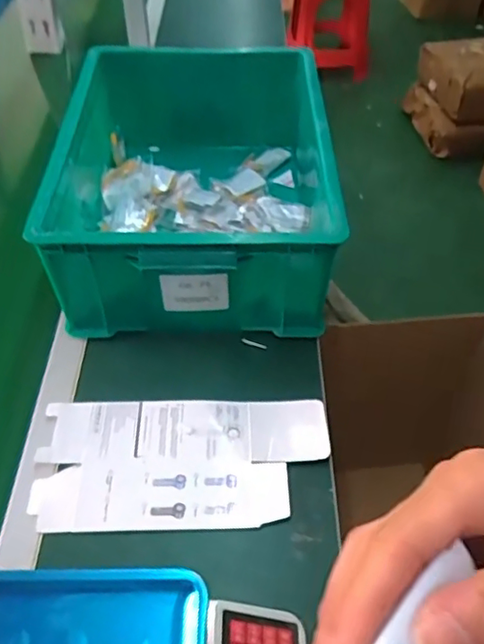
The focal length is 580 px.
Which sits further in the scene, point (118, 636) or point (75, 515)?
point (75, 515)

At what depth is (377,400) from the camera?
4.381ft

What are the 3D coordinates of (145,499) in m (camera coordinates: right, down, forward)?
(-0.100, 0.186, 0.605)

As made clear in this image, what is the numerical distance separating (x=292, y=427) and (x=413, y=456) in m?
0.863

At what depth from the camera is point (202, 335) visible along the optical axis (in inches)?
30.34

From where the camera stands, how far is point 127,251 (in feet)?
2.136

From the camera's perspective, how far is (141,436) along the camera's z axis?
25.79 inches

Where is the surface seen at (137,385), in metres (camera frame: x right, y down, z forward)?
(-0.141, 0.087, 0.791)

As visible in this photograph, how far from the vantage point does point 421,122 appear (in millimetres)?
2589

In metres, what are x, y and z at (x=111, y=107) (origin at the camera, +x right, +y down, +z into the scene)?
(-0.224, -0.369, 1.021)

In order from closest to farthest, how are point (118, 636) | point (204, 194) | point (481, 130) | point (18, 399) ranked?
point (118, 636), point (204, 194), point (18, 399), point (481, 130)

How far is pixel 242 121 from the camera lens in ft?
3.458

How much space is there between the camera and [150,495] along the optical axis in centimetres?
60.7

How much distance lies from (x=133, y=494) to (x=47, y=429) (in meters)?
0.132

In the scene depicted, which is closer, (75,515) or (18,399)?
(75,515)

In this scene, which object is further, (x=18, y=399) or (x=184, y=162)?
(x=18, y=399)

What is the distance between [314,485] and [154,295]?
0.298 meters

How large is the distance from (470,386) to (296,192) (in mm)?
642

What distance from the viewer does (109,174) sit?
960 millimetres

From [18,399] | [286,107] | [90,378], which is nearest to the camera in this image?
[90,378]

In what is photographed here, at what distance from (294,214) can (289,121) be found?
245 millimetres

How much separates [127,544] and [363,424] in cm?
88.8

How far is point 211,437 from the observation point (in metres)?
0.652
